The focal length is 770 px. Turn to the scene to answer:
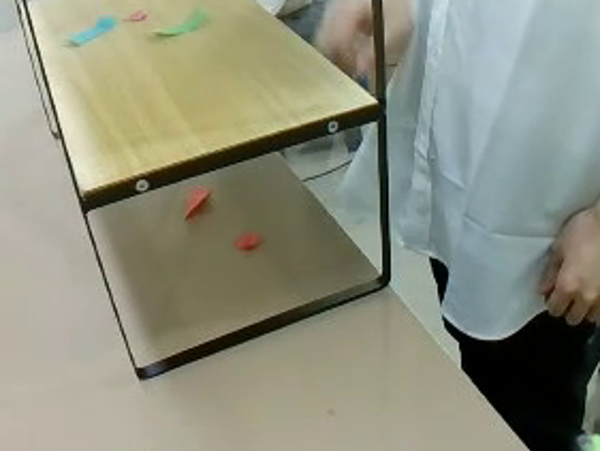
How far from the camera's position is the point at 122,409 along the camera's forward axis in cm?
52.1

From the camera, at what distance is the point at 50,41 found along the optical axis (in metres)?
0.65

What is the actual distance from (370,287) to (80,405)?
238mm

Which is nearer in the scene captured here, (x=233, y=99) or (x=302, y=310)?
(x=233, y=99)

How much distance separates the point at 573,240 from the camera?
608 mm

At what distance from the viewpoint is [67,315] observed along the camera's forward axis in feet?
1.98

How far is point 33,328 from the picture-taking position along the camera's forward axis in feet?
1.95

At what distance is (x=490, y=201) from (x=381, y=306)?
0.16m

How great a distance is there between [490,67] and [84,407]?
16.33 inches

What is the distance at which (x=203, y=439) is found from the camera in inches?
19.49

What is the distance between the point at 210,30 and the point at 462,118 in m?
0.23

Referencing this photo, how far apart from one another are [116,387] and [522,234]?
0.37 meters

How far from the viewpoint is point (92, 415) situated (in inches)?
20.36

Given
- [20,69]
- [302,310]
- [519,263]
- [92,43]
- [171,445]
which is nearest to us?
[171,445]

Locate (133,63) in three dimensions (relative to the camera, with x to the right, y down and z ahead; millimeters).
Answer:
(-132, -128, 591)

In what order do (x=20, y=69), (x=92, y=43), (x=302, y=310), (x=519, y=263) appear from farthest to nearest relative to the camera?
(x=20, y=69), (x=519, y=263), (x=92, y=43), (x=302, y=310)

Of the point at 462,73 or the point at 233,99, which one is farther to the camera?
the point at 462,73

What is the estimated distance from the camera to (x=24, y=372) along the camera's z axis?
0.56 metres

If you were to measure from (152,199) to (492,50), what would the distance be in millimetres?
340

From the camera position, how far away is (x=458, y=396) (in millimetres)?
505

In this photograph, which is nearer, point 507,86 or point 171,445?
point 171,445

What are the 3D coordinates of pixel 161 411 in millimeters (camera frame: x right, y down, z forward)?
(-97, 128, 518)

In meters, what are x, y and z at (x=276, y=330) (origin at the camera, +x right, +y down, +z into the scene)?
(-0.018, 0.078, 0.572)
